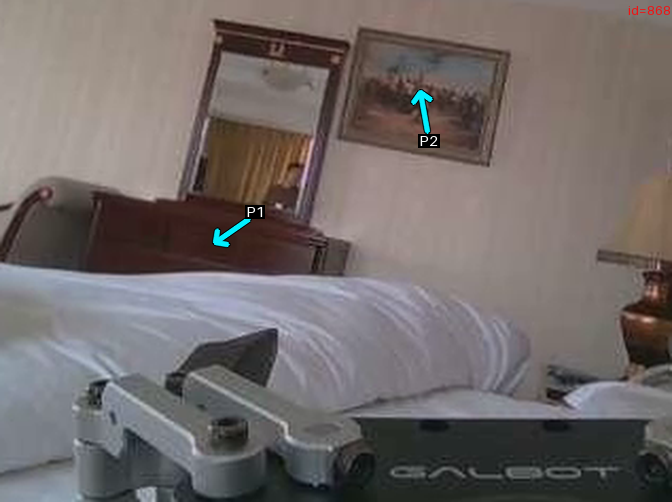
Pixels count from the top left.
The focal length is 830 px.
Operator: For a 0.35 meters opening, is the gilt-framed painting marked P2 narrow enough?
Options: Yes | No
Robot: No
